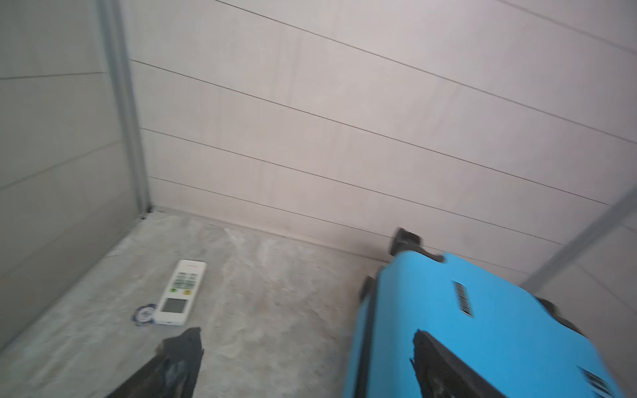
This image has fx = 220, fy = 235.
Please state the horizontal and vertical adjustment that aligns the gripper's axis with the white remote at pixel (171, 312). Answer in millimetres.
left by 250 mm, down by 255 mm
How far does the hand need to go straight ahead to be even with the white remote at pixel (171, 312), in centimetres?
about 23.2 cm
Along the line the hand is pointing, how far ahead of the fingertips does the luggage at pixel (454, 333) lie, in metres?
about 0.121 m
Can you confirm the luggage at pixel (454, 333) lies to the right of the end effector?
yes
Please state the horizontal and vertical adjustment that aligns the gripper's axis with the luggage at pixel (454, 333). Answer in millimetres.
right by 186 mm, down by 166 mm
